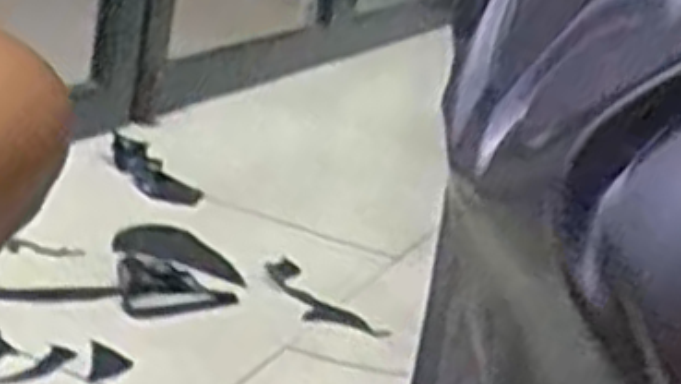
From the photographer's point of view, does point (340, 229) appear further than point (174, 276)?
Yes

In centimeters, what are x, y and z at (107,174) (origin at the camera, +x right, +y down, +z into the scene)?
(-37.3, -2.8, 188.3)

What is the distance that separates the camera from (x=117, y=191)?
1858 mm

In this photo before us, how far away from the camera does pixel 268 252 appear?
5.438 feet

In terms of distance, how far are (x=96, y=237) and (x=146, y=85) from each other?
0.594 metres

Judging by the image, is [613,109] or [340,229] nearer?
[613,109]

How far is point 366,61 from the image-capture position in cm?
287.8

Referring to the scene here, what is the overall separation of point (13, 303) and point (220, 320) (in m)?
0.243

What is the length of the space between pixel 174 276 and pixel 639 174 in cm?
134.7

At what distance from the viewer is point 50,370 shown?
1233 millimetres

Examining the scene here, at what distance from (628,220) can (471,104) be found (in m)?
0.094

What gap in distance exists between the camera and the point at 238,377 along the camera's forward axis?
4.292 ft

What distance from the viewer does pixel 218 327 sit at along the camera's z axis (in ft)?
4.582

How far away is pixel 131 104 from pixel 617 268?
6.725 ft

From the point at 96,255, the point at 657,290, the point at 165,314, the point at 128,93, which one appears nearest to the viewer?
the point at 657,290

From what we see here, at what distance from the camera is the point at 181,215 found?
175.8 centimetres

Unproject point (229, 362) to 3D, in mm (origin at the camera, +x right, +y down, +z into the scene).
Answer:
(-125, 193, 1340)

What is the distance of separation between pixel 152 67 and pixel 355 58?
82.2 cm

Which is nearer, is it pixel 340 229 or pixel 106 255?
pixel 106 255

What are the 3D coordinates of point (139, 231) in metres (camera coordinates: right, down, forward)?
(-0.293, 0.058, 1.715)

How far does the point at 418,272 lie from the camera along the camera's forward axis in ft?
5.386

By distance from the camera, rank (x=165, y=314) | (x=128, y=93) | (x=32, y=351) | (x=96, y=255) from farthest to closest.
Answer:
(x=128, y=93) → (x=96, y=255) → (x=165, y=314) → (x=32, y=351)

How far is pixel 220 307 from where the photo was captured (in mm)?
1454
